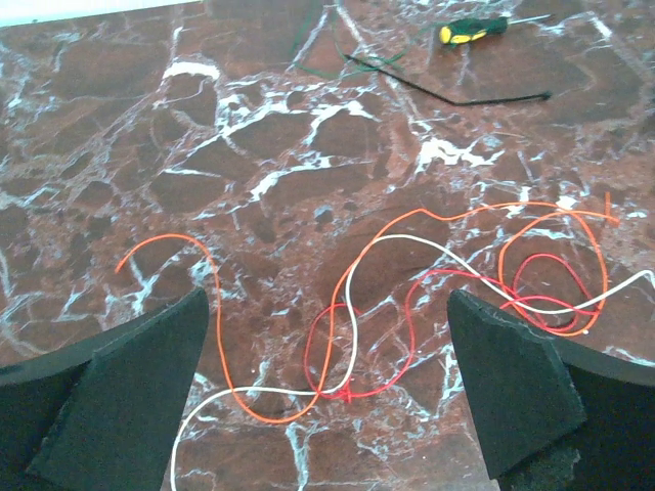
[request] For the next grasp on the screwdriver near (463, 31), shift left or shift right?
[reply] right
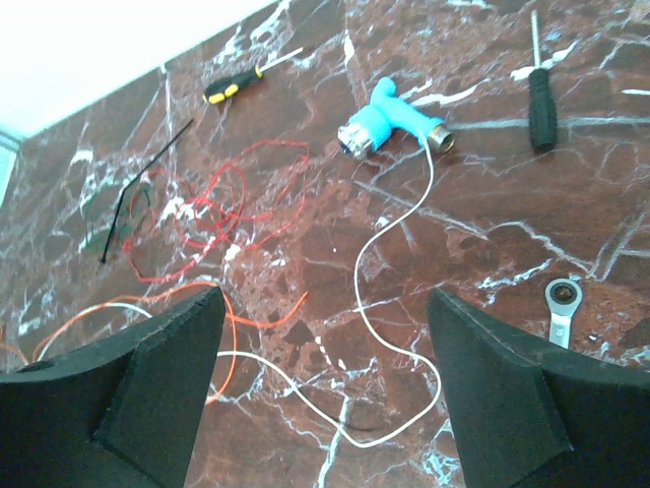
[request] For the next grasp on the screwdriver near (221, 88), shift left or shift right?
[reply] left
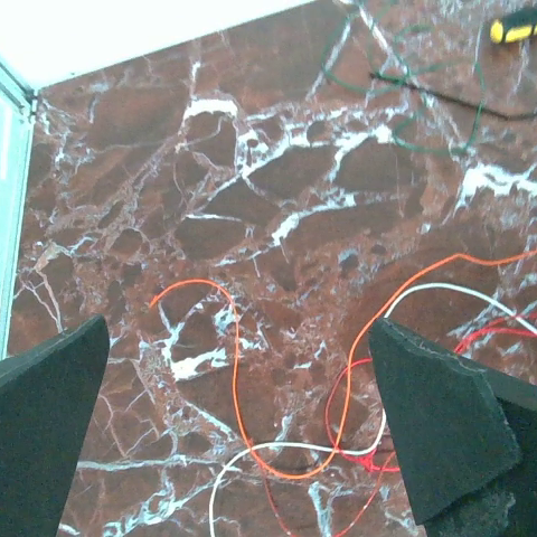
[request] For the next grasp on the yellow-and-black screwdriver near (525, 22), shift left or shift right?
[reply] right
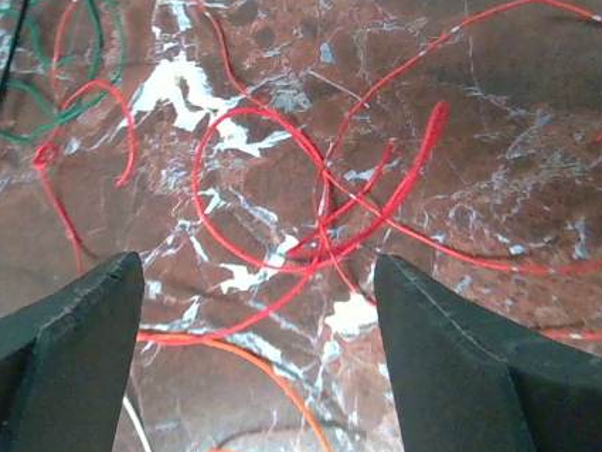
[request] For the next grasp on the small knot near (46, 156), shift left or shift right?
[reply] left
